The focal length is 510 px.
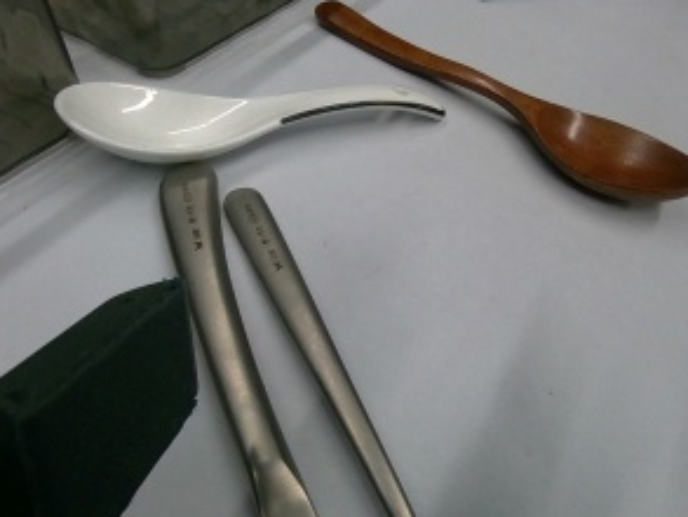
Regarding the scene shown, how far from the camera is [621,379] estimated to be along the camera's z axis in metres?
0.141

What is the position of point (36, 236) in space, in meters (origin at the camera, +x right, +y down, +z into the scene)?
(-0.092, -0.007, 0.163)

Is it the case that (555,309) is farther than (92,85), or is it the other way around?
(92,85)

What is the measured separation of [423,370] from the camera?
0.141 metres

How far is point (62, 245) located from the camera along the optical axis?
0.530 feet

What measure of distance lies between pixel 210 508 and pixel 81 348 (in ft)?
0.225

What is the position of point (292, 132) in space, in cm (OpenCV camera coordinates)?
(-1.9, -4.8, 19.8)

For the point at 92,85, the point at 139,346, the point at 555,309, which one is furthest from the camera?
the point at 92,85

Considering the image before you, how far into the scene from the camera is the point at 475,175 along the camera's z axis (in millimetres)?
190

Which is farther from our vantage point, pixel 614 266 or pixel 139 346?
pixel 614 266

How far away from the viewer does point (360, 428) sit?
5.02 inches

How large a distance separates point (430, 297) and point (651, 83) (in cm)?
18.0

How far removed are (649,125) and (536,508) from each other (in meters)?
0.180

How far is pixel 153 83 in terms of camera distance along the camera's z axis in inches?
8.35

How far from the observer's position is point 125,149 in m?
0.164

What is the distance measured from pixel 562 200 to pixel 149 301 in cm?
15.6

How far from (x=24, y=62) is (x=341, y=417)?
0.141m

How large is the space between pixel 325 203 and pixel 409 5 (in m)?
0.151

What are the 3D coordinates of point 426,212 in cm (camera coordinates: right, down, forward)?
(2.9, -1.6, 17.7)

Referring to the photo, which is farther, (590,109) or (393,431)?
(590,109)

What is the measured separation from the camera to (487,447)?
0.419 ft

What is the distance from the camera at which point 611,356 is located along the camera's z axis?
145 millimetres

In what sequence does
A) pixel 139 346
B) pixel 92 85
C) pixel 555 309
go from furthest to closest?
pixel 92 85, pixel 555 309, pixel 139 346
